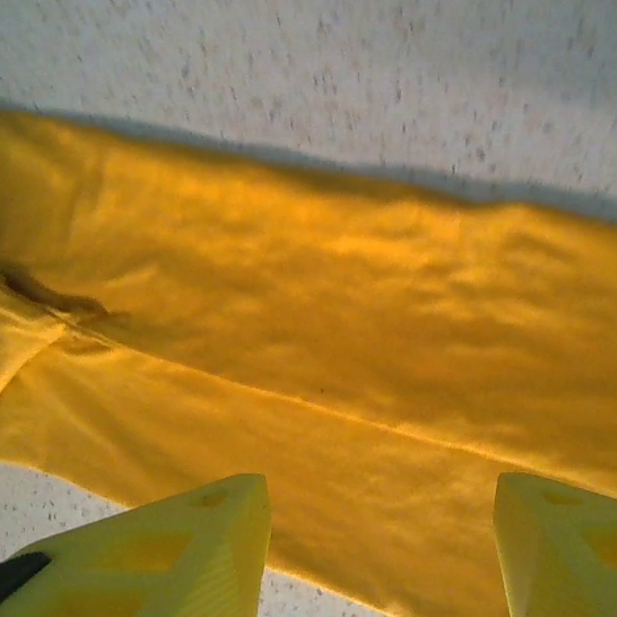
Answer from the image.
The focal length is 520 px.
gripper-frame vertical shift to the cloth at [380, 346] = 2 inches down
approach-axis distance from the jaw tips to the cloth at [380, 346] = 5 inches
